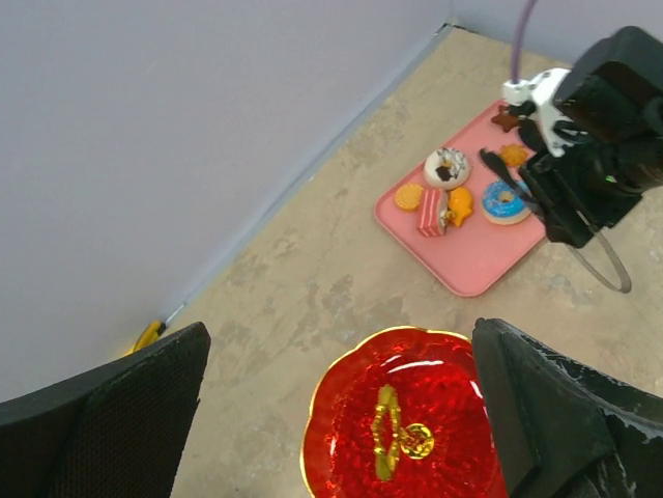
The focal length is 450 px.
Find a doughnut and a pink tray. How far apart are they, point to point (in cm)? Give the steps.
Doughnut: at (506, 212), depth ~ 60.9 cm
Pink tray: at (469, 256), depth ~ 61.8 cm
Difference across the image ~ 7.8 cm
Depth difference = 61.8 - 60.9 = 0.9 cm
Total distance = sqrt(difference across the image**2 + depth difference**2) = sqrt(7.8**2 + 0.9**2) = 7.9 cm
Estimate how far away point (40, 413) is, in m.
0.074
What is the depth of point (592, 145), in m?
0.382
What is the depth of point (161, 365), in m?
0.109
